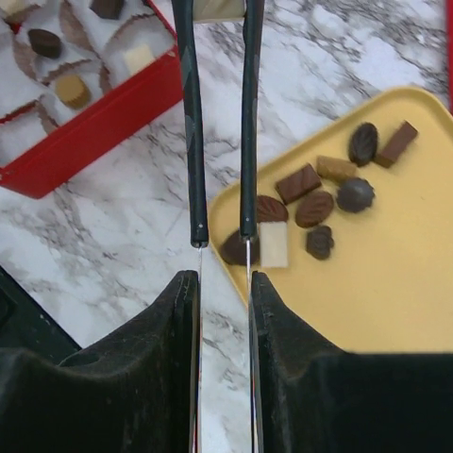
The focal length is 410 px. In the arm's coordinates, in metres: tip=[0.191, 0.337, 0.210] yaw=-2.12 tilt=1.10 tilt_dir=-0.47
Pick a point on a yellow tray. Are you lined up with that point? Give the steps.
Yellow tray: pixel (444, 277)
Where the gripper would land if lowered straight down: (271, 303)
Offset right in the image ≈ 0.136 m
Offset up in the image ≈ 0.017 m
Image right, in the arm's axes = (cos(yaw), sin(yaw)) = (cos(-2.12), sin(-2.12)) = (-0.522, -0.853)
Image up, in the arm's axes = (-sin(yaw), cos(yaw)) = (0.853, -0.522)
Move = offset right × image right + offset up × image up = 0.136 × (-0.522, -0.853) + 0.017 × (0.853, -0.522) = (-0.056, -0.125) m
New position = tip + move = (0.191, 0.337) + (-0.056, -0.125) = (0.135, 0.212) m
Length of the move = √((-0.056)² + (-0.125)²) = 0.137 m
Lined up (within 0.02 m)? 0.137 ≥ 0.02, so no
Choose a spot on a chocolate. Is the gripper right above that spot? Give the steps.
Chocolate: pixel (300, 183)
Where the gripper would land if lowered straight down: (271, 303)
Offset right in the image ≈ 0.026 m
Offset up in the image ≈ 0.095 m
Image right, in the arm's axes = (cos(yaw), sin(yaw)) = (cos(-2.12), sin(-2.12)) = (-0.522, -0.853)
Image up, in the arm's axes = (-sin(yaw), cos(yaw)) = (0.853, -0.522)
Move = offset right × image right + offset up × image up = 0.026 × (-0.522, -0.853) + 0.095 × (0.853, -0.522) = (0.067, -0.072) m
New position = tip + move = (0.191, 0.337) + (0.067, -0.072) = (0.258, 0.265) m
Length of the move = √(0.067² + (-0.072)²) = 0.098 m
Lined up (within 0.02 m)? 0.098 ≥ 0.02, so no
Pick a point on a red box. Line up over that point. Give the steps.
Red box: pixel (142, 98)
Where the gripper would land if lowered straight down: (271, 303)
Offset right in the image ≈ -0.103 m
Offset up in the image ≈ 0.170 m
Image right, in the arm's axes = (cos(yaw), sin(yaw)) = (cos(-2.12), sin(-2.12)) = (-0.522, -0.853)
Image up, in the arm's axes = (-sin(yaw), cos(yaw)) = (0.853, -0.522)
Move = offset right × image right + offset up × image up = -0.103 × (-0.522, -0.853) + 0.170 × (0.853, -0.522) = (0.199, -0.001) m
New position = tip + move = (0.191, 0.337) + (0.199, -0.001) = (0.390, 0.336) m
Length of the move = √(0.199² + (-0.001)²) = 0.199 m
Lined up to begin with (within 0.02 m)? 0.199 ≥ 0.02, so no
